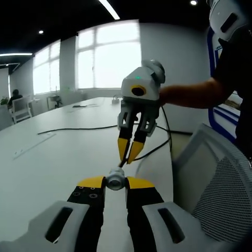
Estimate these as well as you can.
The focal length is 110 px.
The point at <174, 134> and the gland seen at <115, 180>: which is further from the camera? point at <174, 134>
From this vantage point, how far off is the point at <164, 60>? Give it in feet. Digits only. 6.4
Range to the point at <100, 35>? Give it in feet. Digits only. 6.9
depth from camera for the point at <29, 98>
Give it in feet. Digits only. 6.9
Tell me by how much the point at <106, 109> is farther from the camera than the point at <124, 107>. Give it in feet. Digits only. 2.8
Tell me the distance from the viewpoint to the point at <192, 60>. Give it in feet. Digits only. 5.8
